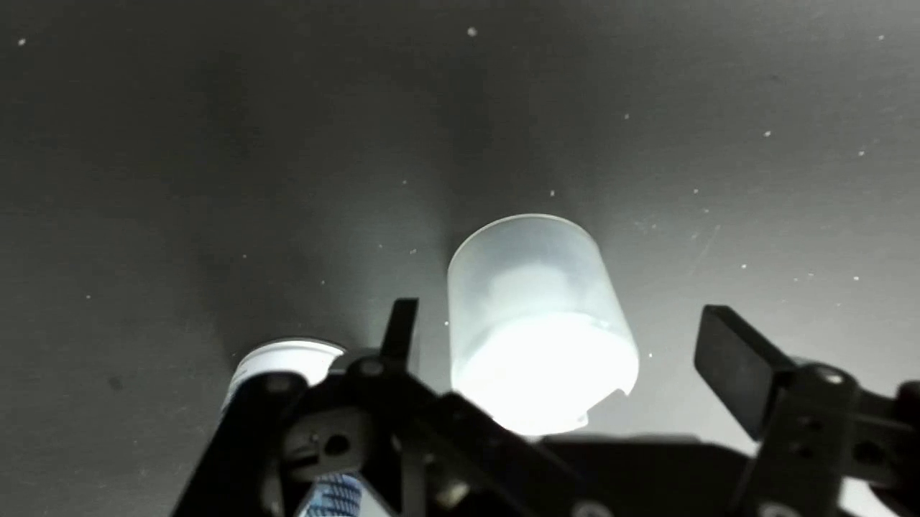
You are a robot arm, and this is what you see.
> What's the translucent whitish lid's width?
58mm
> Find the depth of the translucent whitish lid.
171mm
